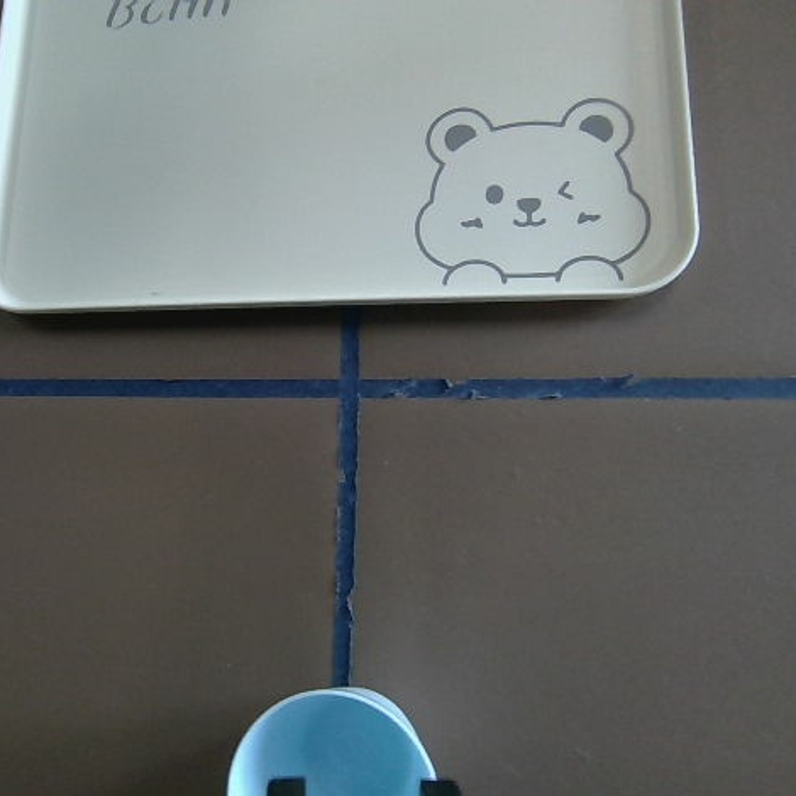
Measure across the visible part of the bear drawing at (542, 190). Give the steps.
Physical size ≈ 9.9 cm
Edge pixels: (431, 193), (635, 189)
Size in pixels = √((635 − 431)² + (193 − 189)²) = 204 px
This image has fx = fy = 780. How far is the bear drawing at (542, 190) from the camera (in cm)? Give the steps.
Distance from the camera = focal length × physical size / size in pixels = 780 × 9.9 / 204 = 37.9 cm
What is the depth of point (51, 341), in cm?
43.4
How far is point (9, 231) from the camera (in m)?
0.452
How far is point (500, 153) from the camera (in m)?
0.404
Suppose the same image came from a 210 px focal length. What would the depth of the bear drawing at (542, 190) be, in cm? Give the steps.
Distance from the camera = focal length × physical size / size in pixels = 210 × 9.9 / 204 = 10.2 cm
